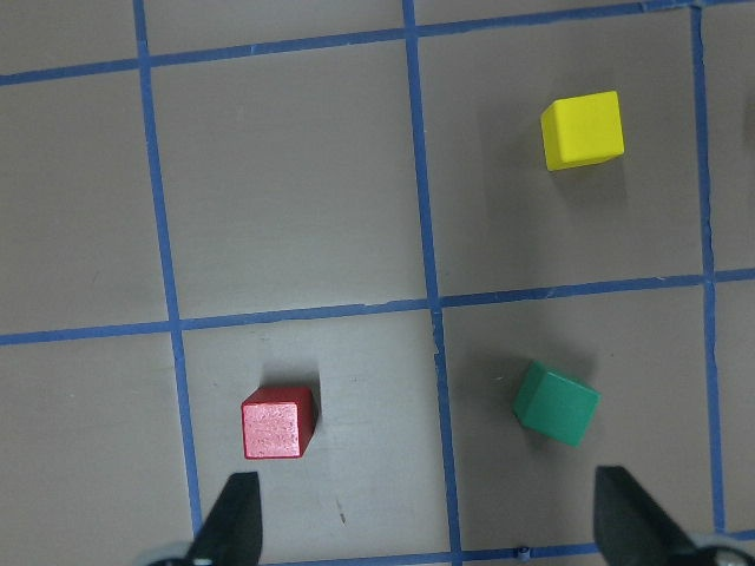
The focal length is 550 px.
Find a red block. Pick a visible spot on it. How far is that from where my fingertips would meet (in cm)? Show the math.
Where the fingertips would meet: pixel (423, 481), depth ~ 16.0 cm
Red block: pixel (278, 413), depth ~ 45.3 cm
Forward = object depth - fingertip depth = 45.3 - 16.0 = 29.3 cm
Right of the fingertips ~ -9.7 cm
Down from the fingertips ~ 4.9 cm
Straight-line distance = sqrt(forward**2 + right**2 + down**2) = sqrt(29.3**2 + (-9.7)**2 + 4.9**2) = 31.3 cm
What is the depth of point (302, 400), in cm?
47.1
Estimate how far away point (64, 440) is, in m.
0.515
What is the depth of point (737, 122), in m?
0.471
